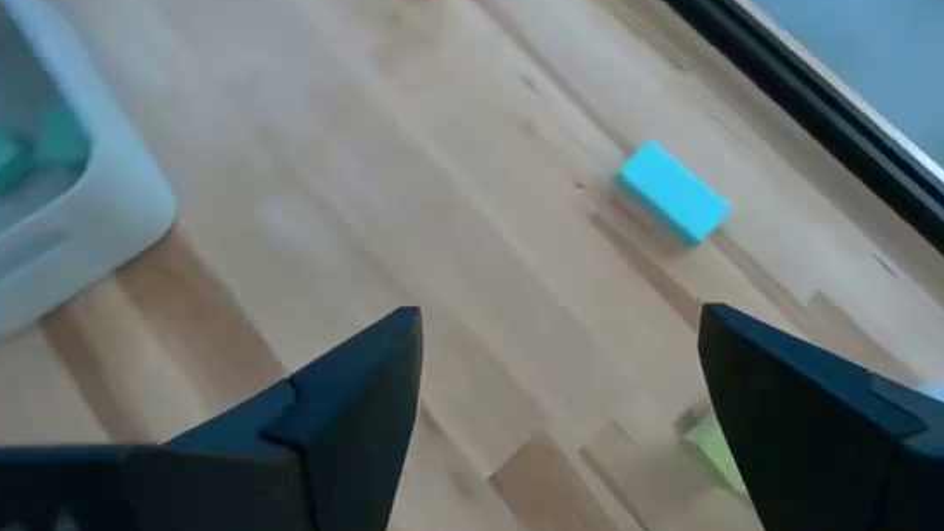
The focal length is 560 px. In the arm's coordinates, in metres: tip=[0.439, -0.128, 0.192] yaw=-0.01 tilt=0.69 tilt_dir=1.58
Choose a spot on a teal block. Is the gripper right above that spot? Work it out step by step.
Teal block: at (654, 179)
Spot straight below the gripper: (540, 386)
Gap right in the image ≈ 0.065 m
Gap up in the image ≈ 0.113 m
Image right, in the arm's axes = (cos(yaw), sin(yaw)) = (cos(-0.01), sin(-0.01)) = (1.000, -0.010)
Image up, in the arm's axes = (-sin(yaw), cos(yaw)) = (0.010, 1.000)
Move = gap right × image right + gap up × image up = 0.065 × (1.000, -0.010) + 0.113 × (0.010, 1.000) = (0.066, 0.112) m
New position = tip + move = (0.439, -0.128) + (0.066, 0.112) = (0.505, -0.016) m
Length of the move = √(0.066² + 0.112²) = 0.130 m
Lined up (within 0.02 m)? 0.130 ≥ 0.02, so no
